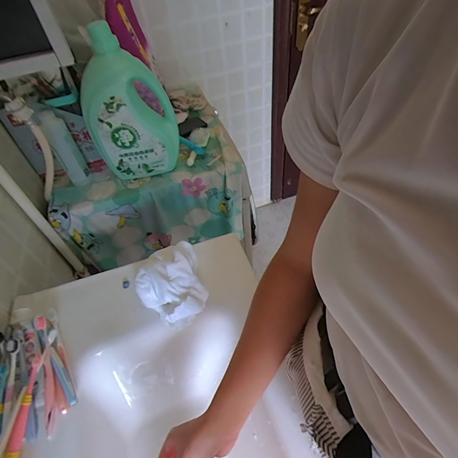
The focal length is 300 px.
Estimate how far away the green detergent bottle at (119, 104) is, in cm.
76.4
